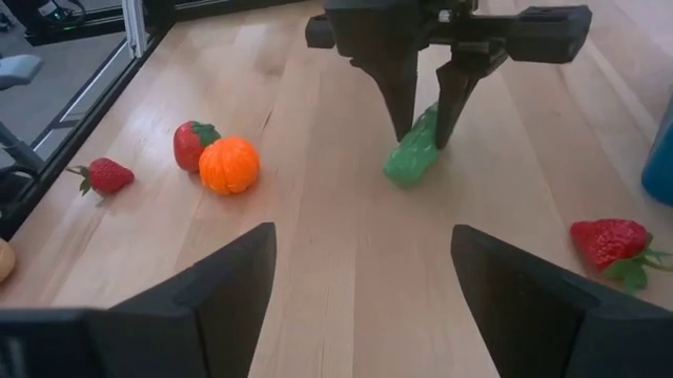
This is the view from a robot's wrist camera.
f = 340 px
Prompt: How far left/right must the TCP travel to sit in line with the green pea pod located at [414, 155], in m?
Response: My estimate is 0.052 m right.

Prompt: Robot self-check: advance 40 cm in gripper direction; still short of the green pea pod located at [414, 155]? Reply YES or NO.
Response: NO.

